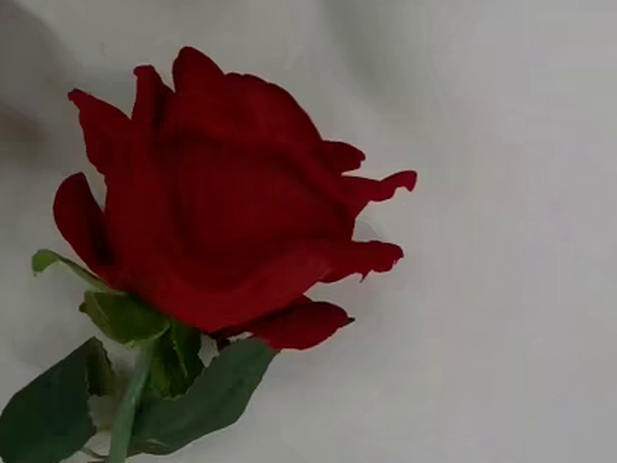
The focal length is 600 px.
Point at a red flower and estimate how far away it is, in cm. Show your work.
Location: (214, 202)
Opposite edges: (167, 312), (279, 88)
Apparent size = sqrt((279 - 167)**2 + (312 - 88)**2) = 250 px
Real size ~ 5.6 cm
Distance = focal length * real size / apparent size = 600 * 5.6 / 250 = 13.4 cm
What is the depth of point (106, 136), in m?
0.133
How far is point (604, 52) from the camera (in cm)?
19.0
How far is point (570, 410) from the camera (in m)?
0.211
